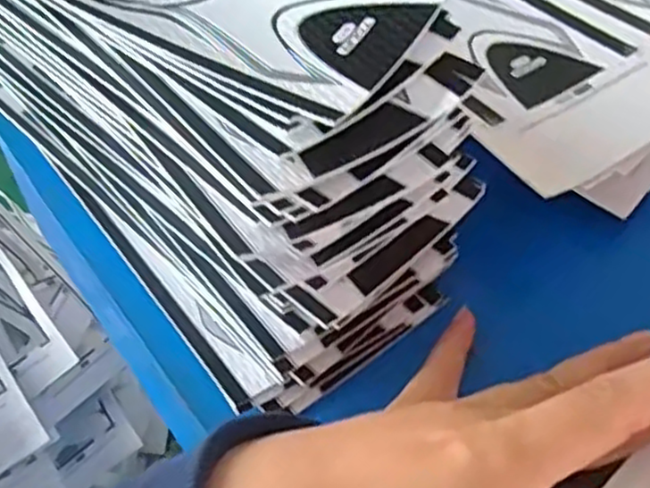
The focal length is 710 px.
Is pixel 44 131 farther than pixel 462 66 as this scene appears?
Yes

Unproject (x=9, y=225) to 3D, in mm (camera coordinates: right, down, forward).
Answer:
(-353, -20, 770)

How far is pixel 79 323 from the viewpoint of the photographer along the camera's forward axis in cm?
69.9

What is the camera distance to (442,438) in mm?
217

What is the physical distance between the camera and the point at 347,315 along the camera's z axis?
26.9 cm

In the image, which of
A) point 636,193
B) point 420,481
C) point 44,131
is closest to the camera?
point 420,481

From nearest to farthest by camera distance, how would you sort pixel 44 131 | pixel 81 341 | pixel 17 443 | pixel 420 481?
pixel 420 481, pixel 44 131, pixel 17 443, pixel 81 341

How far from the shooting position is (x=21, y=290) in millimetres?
671

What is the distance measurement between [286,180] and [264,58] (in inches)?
2.41

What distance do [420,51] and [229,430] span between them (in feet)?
0.499

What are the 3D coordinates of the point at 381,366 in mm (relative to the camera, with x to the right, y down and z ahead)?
(24, 52, 307)

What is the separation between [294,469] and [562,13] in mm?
292

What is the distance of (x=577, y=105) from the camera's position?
348 mm

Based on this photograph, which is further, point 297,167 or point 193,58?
point 193,58

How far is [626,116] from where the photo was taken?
1.115ft

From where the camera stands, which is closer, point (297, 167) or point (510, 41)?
point (297, 167)

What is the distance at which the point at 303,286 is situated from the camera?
270 mm

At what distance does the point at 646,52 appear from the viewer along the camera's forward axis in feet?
1.217

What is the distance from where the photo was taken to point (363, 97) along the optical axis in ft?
0.819

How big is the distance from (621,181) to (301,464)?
0.203 m

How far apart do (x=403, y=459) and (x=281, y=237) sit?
0.082m

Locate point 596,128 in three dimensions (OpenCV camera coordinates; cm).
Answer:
(12.4, -5.3, 33.7)

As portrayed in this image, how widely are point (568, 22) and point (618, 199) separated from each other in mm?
112
